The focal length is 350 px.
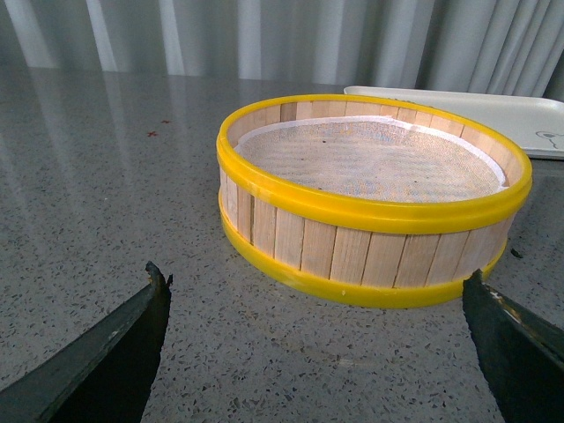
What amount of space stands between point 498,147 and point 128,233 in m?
0.285

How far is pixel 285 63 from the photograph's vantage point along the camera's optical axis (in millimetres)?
733

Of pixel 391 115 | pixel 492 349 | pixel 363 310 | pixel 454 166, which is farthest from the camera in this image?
pixel 391 115

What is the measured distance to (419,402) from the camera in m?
0.155

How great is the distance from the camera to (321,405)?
0.497 feet

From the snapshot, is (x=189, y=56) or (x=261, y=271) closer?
(x=261, y=271)

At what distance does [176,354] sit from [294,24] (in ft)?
2.263

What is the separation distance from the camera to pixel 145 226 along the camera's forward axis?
0.848 ft

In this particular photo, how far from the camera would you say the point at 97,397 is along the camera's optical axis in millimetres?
67

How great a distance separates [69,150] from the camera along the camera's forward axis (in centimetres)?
37.0

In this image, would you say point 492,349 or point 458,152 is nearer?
point 492,349

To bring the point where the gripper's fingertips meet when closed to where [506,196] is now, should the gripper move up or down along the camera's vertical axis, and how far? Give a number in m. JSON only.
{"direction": "up", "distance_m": 0.033}

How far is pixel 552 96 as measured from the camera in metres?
0.724

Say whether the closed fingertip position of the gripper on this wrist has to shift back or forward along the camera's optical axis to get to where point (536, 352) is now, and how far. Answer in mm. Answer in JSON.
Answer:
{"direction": "back", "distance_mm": 28}

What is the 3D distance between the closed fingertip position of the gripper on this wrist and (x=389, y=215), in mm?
84

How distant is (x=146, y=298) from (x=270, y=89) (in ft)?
2.090

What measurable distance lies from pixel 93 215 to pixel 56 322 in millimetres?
106

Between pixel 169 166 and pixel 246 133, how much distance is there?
0.307 ft

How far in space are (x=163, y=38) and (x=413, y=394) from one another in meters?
0.743

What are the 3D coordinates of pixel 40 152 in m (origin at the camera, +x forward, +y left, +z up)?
(0.362, 0.250, 0.067)

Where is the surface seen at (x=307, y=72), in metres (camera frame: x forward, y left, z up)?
(0.737, -0.054, 0.303)

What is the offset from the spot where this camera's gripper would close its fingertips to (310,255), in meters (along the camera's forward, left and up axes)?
(0.092, -0.007, 0.000)

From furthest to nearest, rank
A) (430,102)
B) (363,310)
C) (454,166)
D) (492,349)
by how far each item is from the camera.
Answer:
(430,102)
(454,166)
(363,310)
(492,349)

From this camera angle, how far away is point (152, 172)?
33.3 centimetres

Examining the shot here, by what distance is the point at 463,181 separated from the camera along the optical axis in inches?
11.15

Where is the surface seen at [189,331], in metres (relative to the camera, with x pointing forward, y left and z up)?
(0.181, 0.048, -0.059)

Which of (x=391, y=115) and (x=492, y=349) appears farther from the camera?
(x=391, y=115)
